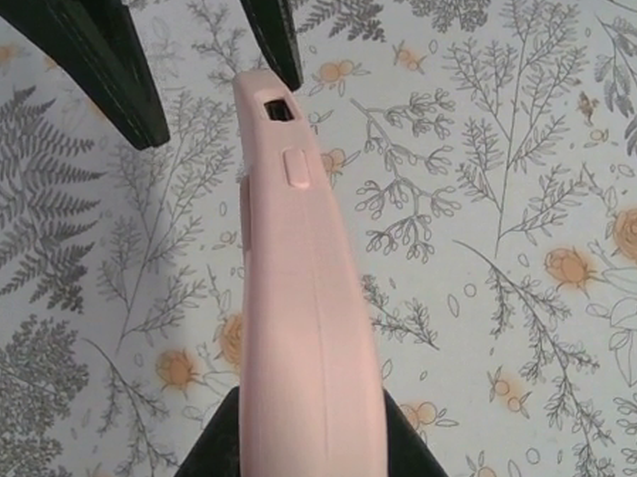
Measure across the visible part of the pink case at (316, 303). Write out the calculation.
Physical span ≈ 1.3 cm
Opposite edges: (245, 305), (365, 303)
Span in the image = √((365 − 245)² + (305 − 303)²) = 120 px
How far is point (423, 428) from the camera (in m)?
0.29
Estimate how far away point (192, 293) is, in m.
0.33
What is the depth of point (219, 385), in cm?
31.0
